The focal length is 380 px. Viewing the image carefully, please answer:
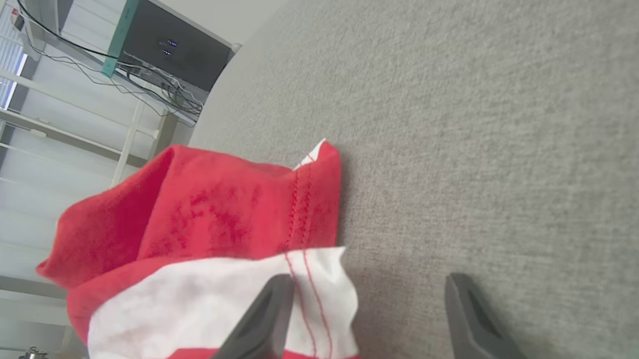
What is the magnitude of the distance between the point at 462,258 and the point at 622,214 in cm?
4.1

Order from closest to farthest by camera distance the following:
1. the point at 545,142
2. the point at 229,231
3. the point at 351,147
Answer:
the point at 545,142, the point at 229,231, the point at 351,147

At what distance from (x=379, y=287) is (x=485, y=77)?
77 millimetres

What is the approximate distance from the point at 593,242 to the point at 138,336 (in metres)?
0.157

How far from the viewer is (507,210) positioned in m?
0.097

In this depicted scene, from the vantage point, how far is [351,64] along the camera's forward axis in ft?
0.673

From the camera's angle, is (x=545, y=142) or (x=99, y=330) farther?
(x=99, y=330)

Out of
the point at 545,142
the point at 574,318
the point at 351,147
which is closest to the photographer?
the point at 574,318

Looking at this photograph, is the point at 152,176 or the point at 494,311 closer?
the point at 494,311

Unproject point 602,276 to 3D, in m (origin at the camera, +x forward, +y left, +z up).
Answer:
(0.071, -0.058, -0.019)

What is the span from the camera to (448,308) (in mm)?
90

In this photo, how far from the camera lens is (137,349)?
0.148 m

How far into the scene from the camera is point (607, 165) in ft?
0.263

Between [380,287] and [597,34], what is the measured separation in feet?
0.310

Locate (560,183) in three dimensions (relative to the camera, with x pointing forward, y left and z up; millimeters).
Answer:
(88, -58, -1)

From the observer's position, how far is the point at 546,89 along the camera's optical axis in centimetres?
10.3

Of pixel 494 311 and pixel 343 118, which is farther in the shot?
pixel 343 118

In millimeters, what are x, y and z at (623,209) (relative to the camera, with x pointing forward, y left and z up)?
(73, -63, -6)

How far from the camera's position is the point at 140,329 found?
0.485 feet

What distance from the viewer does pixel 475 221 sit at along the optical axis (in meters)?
0.105

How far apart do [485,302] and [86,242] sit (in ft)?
0.516

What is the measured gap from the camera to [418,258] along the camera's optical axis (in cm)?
11.8
